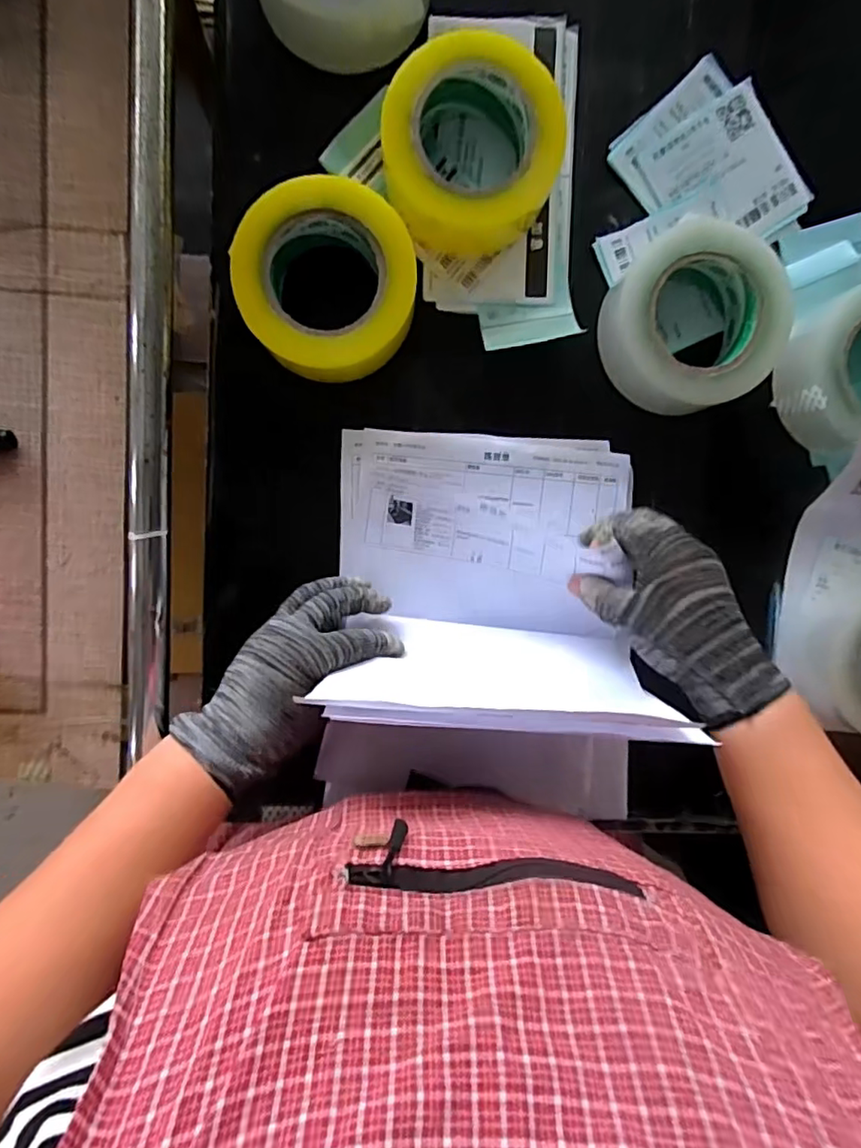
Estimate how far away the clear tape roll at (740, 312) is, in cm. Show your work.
Edges: (694, 215), (694, 413)
Physical size ≈ 14.6 cm
Size in the image = 413 - 215 = 198 px
Focal length ≈ 590 px
Depth = focal length * physical size / size in the image = 590 * 14.6 / 198 = 43.5 cm
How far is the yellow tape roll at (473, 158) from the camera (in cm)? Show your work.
Edges: (473, 28), (473, 261)
Physical size ≈ 16.4 cm
Size in the image = 261 - 28 = 233 px
Depth = focal length * physical size / size in the image = 590 * 16.4 / 233 = 41.5 cm
